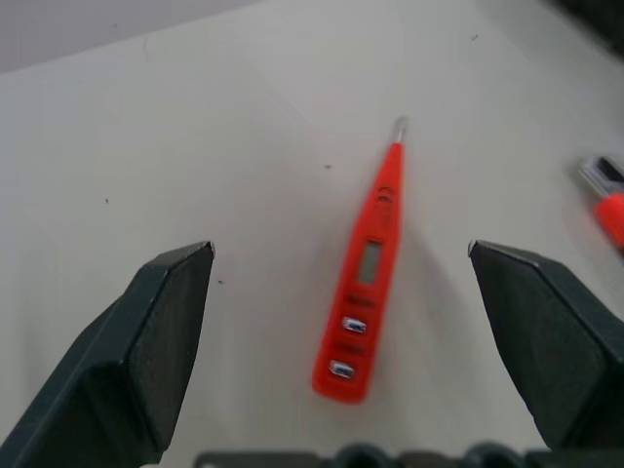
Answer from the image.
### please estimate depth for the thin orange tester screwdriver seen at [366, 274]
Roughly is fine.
13 cm

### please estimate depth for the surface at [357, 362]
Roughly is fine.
11 cm

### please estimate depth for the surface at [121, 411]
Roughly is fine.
6 cm

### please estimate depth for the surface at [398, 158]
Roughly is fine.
16 cm

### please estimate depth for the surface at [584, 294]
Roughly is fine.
7 cm

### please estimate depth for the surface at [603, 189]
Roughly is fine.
15 cm

